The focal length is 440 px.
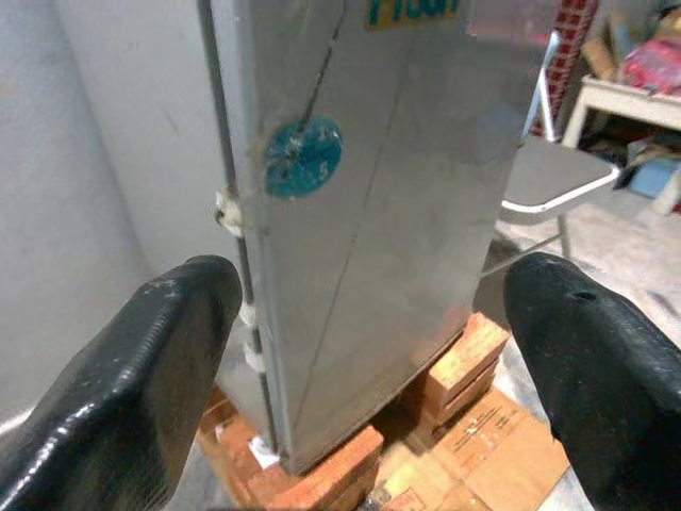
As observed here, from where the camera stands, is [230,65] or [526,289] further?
[230,65]

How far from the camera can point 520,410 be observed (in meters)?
0.988

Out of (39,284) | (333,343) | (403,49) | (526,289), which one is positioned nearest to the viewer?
(526,289)

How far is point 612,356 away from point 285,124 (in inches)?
11.33

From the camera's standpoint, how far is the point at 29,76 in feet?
2.003

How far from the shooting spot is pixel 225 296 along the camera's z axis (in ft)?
0.302

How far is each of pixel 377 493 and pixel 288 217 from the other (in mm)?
699

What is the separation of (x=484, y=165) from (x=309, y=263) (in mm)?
317

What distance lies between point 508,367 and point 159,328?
1145 millimetres

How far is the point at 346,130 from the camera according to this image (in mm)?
359

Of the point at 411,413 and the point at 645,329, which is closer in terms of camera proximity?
the point at 645,329

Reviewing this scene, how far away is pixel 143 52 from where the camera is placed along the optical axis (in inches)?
14.02

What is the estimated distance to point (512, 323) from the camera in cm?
10.0

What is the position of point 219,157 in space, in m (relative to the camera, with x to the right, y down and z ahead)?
(-0.091, -0.072, 0.318)

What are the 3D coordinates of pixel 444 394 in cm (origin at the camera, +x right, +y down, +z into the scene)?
(19.3, 26.7, 82.1)

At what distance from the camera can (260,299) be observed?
1.328ft

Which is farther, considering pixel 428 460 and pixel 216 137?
pixel 428 460

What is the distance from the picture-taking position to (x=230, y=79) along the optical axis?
279 mm

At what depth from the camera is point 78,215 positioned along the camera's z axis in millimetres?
747

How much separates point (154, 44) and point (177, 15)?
0.062 meters

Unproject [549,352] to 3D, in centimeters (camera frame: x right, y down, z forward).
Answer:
(4.0, 1.9, 8.2)

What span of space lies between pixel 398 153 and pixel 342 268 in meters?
0.131

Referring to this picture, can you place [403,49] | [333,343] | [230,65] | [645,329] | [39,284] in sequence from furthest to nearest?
[39,284] > [333,343] > [403,49] > [230,65] > [645,329]
